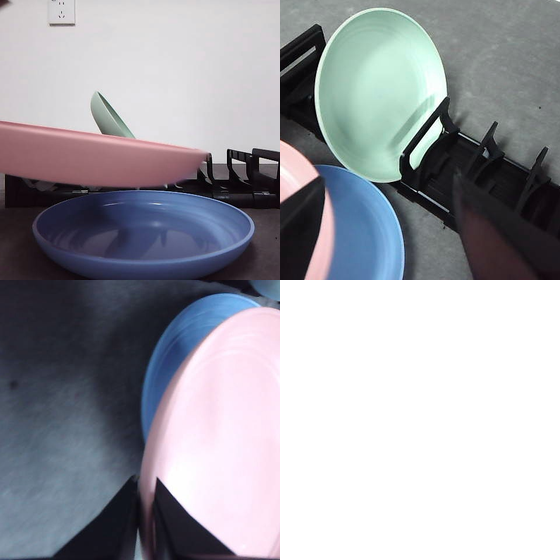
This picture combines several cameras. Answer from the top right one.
Input: The black slotted rack at 467,166, relative to the gripper: left side or right side? Tell me briefly.
Output: It's right for the black slotted rack at 467,166.
Input: How far is the black slotted rack at 467,166 from me, looking through this camera, in cm? Tell me briefly.
Output: I'd say 33.1 cm.
